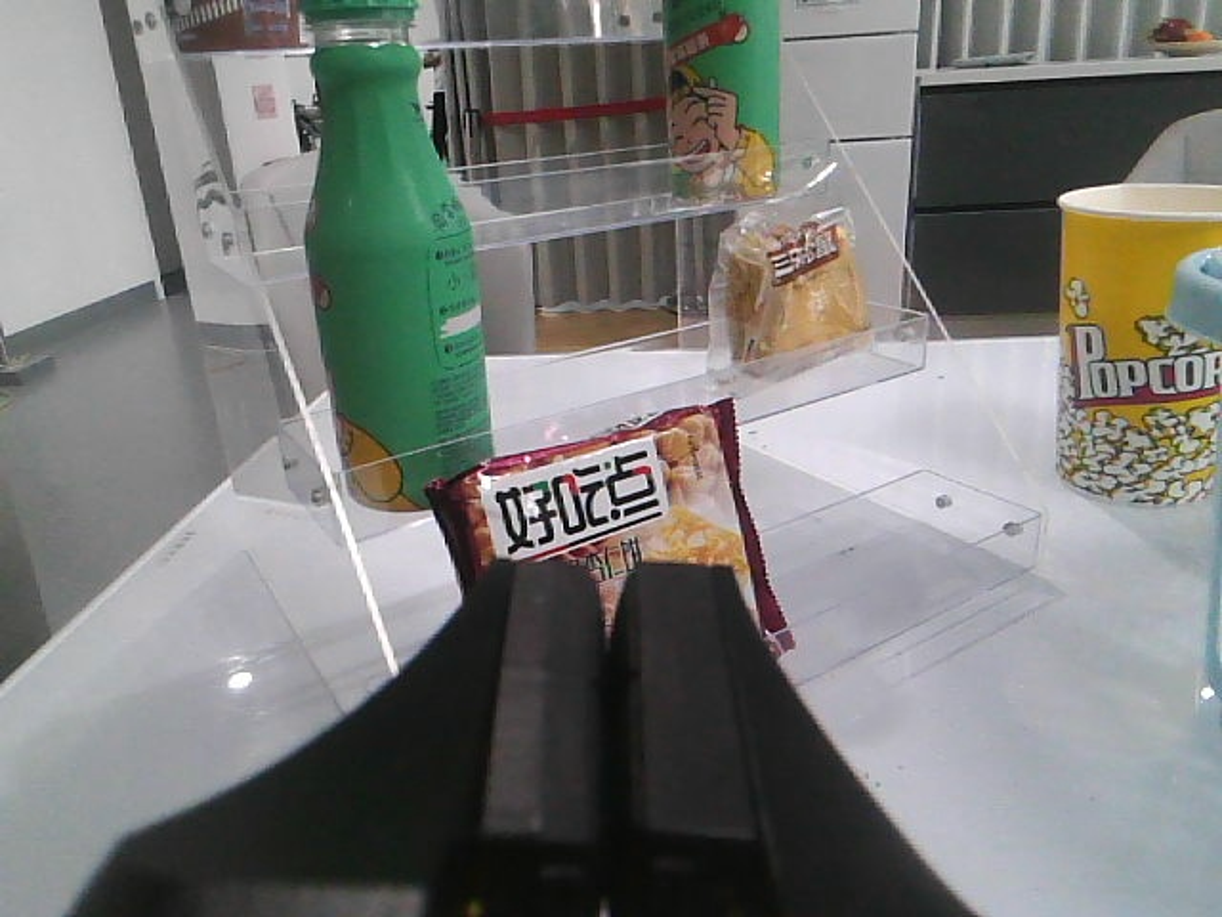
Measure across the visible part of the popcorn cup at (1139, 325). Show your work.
Physical size ~ 19.8 cm
Edges: (1138, 503), (1140, 184)
Size in pixels = sqrt((1140 - 1138)**2 + (503 - 184)**2) = 319 px
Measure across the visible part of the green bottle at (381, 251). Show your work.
Physical size ~ 6.5 cm
Edges: (305, 262), (472, 240)
Size in pixels = sqrt((472 - 305)**2 + (262 - 240)**2) = 168 px
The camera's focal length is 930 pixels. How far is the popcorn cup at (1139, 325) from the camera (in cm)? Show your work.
Distance from the camera = focal length * physical size / size in pixels = 930 * 19.8 / 319 = 57.7 cm
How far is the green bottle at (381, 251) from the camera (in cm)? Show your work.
Distance from the camera = focal length * physical size / size in pixels = 930 * 6.5 / 168 = 36.0 cm
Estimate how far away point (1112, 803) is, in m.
0.352
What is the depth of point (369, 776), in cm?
7.1
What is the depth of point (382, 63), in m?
0.343
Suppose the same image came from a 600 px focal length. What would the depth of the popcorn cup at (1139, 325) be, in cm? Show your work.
Distance from the camera = focal length * physical size / size in pixels = 600 * 19.8 / 319 = 37.2 cm
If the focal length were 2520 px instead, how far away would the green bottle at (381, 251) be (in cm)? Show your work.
Distance from the camera = focal length * physical size / size in pixels = 2520 * 6.5 / 168 = 97.5 cm
